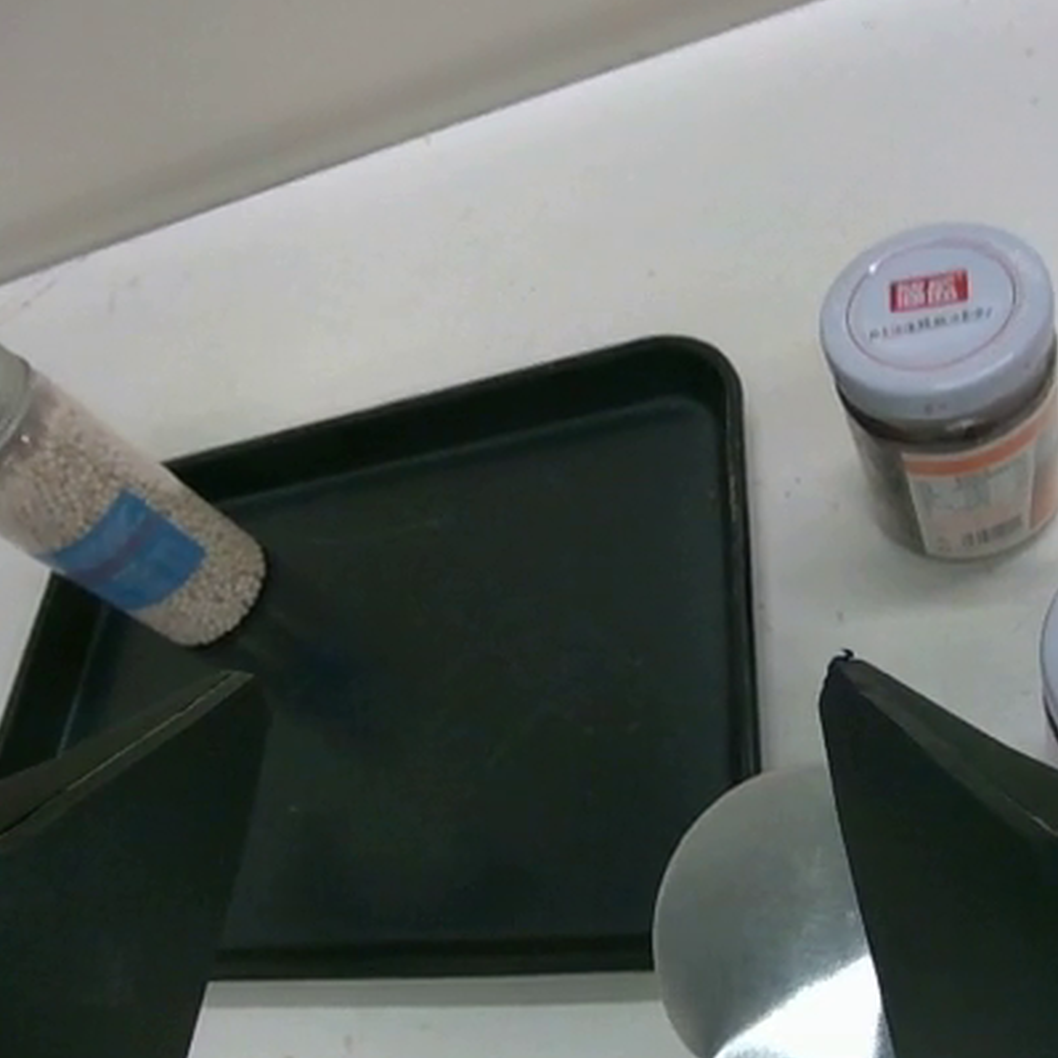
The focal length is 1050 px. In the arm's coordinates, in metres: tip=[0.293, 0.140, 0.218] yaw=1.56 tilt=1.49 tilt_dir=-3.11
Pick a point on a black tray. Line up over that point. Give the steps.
Black tray: at (513, 547)
Where the gripper would land: (840, 979)
Offset right in the picture ~ -0.104 m
Offset up in the picture ~ 0.176 m
Picture right, in the arm's axes = (cos(yaw), sin(yaw)) = (cos(1.56), sin(1.56)) = (0.011, 1.000)
Picture up, in the arm's axes = (-sin(yaw), cos(yaw)) = (-1.000, 0.011)
Move = offset right * picture right + offset up * picture up = -0.104 * (0.011, 1.000) + 0.176 * (-1.000, 0.011) = (-0.177, -0.102) m
Goal = tip + move = (0.293, 0.140) + (-0.177, -0.102) = (0.116, 0.038) m
Distance to move = sqrt((-0.177)**2 + (-0.102)**2) = 0.204 m
Lined up to begin with (within 0.02 m)? 0.204 >= 0.02, so no
